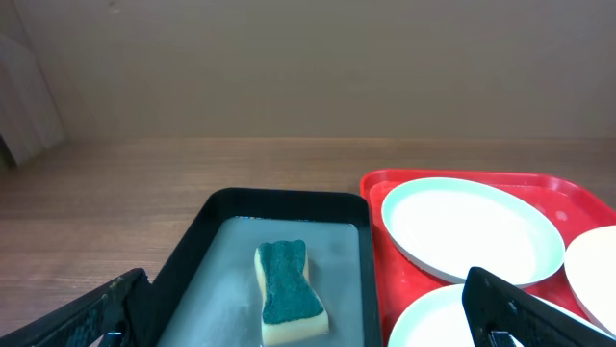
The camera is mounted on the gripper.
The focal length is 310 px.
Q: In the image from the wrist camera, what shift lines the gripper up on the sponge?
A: You'd go 0.4 inches left and 5.3 inches down.
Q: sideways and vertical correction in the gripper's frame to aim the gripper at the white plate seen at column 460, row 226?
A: It's 7.2 inches right and 5.8 inches down in the gripper's frame.
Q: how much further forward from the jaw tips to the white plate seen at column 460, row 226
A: About 9.4 inches, forward only.
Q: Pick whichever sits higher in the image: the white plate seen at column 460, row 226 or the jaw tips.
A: The white plate seen at column 460, row 226 is higher in the image.
